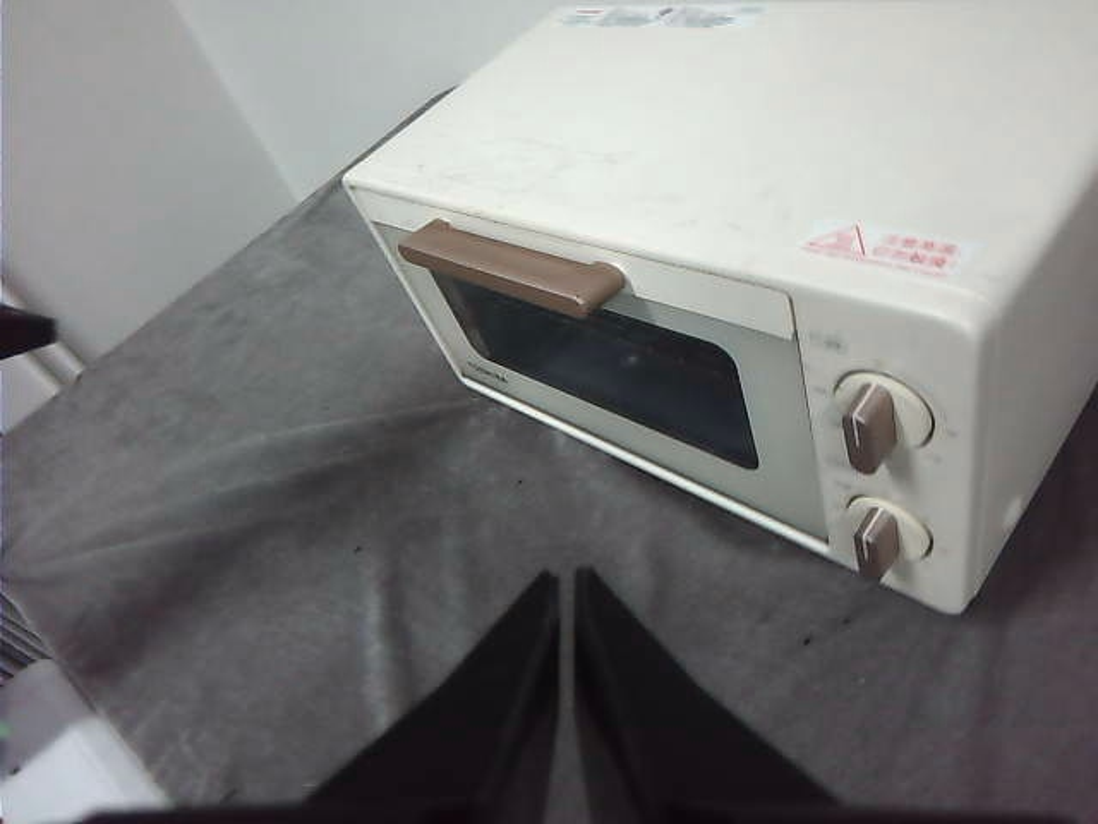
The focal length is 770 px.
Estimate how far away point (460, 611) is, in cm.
47.0
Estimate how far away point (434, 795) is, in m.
0.07
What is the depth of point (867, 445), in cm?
27.4
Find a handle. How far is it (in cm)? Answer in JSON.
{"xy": [558, 284], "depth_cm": 34.4}
